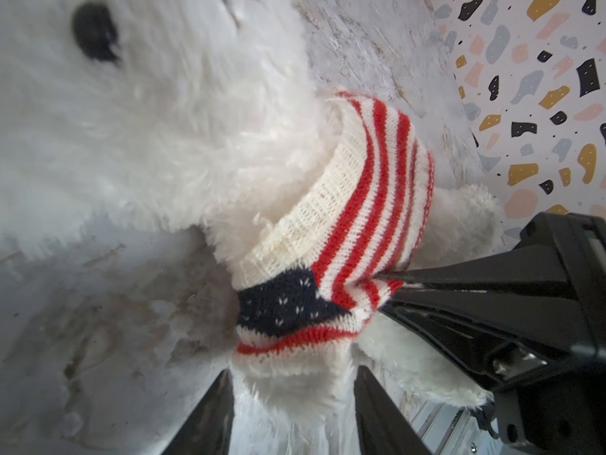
Question: Moving the teddy bear which way, right or left, would make it more off-centre in the picture?
Answer: left

Question: A stop to keep the teddy bear from being shoved away by the gripper should go on which side of the teddy bear, right or left, in the camera's view?
Answer: left

Question: After applying np.flipud to the image, which would appear lower, the teddy bear or the black bead eye?
Answer: the black bead eye

